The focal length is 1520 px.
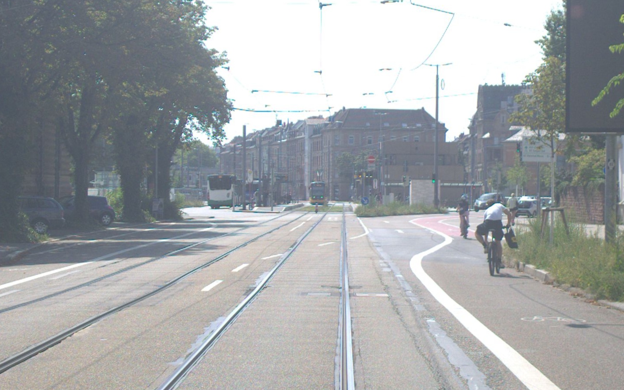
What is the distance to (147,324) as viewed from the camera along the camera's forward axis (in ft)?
58.4

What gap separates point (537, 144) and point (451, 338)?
29139 mm

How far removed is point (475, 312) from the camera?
66.3ft

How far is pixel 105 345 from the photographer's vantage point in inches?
603

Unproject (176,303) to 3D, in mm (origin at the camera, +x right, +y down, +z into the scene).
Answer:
(-1888, 1508, 21040)

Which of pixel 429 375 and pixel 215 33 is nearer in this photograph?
pixel 429 375

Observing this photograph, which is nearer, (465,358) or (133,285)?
(465,358)

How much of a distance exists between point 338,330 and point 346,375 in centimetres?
420

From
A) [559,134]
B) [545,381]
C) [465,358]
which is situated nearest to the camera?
[545,381]

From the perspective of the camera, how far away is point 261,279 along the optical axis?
2727cm

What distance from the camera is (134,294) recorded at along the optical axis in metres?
23.2

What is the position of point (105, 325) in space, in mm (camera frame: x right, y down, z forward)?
(-2420, 1515, 17695)

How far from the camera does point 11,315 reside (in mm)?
18866

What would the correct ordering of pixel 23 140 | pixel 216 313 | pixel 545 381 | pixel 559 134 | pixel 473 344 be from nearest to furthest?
pixel 545 381, pixel 473 344, pixel 216 313, pixel 559 134, pixel 23 140

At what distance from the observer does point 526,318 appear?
1951 centimetres

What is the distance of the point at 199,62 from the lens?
6537 cm

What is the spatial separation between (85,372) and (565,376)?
13.6 feet

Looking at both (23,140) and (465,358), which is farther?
(23,140)

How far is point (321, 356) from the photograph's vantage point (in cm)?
1460

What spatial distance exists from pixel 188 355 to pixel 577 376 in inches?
152

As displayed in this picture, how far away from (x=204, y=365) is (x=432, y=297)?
917 cm

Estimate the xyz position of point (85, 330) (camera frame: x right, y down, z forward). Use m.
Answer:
(-2.55, 1.51, 17.03)

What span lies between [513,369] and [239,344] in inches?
142
